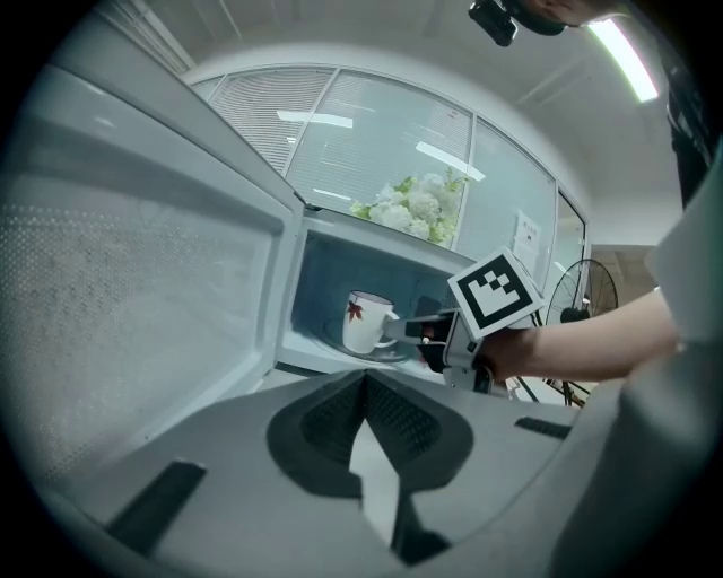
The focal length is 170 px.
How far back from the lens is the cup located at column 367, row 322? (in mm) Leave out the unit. 258
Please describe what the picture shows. A fisheye view shows a person's arm holding a gripper device with a black-and-white square marker beside a white mug with a red leaf design inside an open microwave, with white flowers and glass partitions in the background.
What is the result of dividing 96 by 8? Dividing 96 by 8 gives 12.
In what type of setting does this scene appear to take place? An indoor, office-like room.
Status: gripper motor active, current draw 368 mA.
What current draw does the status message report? The reported current draw is 368 mA.
